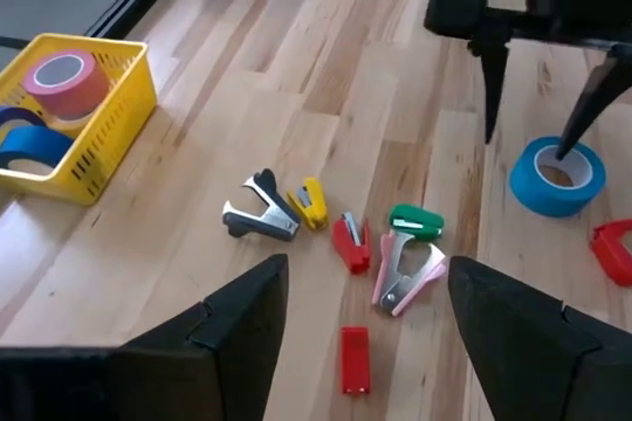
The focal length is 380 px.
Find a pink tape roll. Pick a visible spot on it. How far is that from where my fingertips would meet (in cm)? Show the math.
Where the fingertips would meet: at (371, 280), depth ≈ 11.0 cm
Pink tape roll: at (67, 83), depth ≈ 31.7 cm
Ahead = object depth - fingertip depth = 31.7 - 11.0 = 20.7 cm
Right of the fingertips ≈ -23.7 cm
Down from the fingertips ≈ -12.9 cm
Distance = sqrt(ahead^2 + right^2 + down^2) = sqrt(20.7^2 + (-23.7)^2 + (-12.9)^2) = 34.0 cm
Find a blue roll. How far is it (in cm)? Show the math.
Position in the image: (556, 200)
Edge pixels: (522, 155), (592, 198)
Span in pixels = sqrt((592 - 522)^2 + (198 - 155)^2) = 82 px
Real span ≈ 5.7 cm
Depth = focal length * real span / span in pixels = 380 * 5.7 / 82 = 26.4 cm
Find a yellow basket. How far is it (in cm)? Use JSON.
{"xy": [74, 183], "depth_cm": 28.4}
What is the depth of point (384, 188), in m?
0.312
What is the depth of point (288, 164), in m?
0.329
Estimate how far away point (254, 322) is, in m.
0.075
